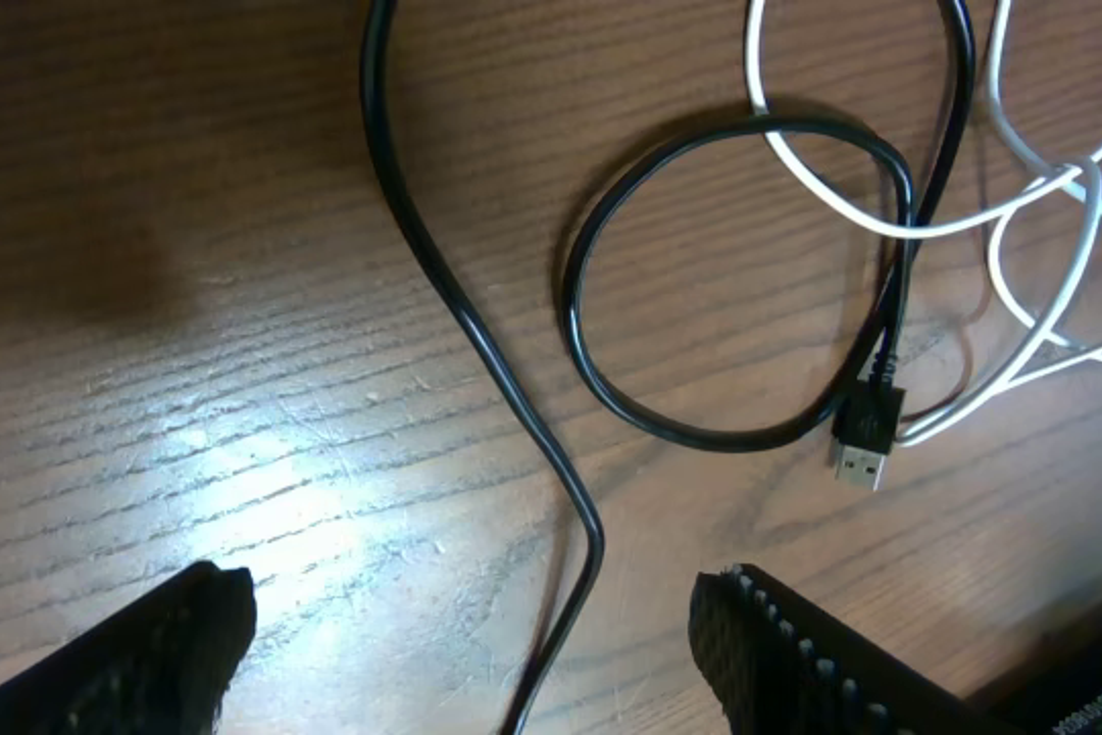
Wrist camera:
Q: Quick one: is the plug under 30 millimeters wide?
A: yes
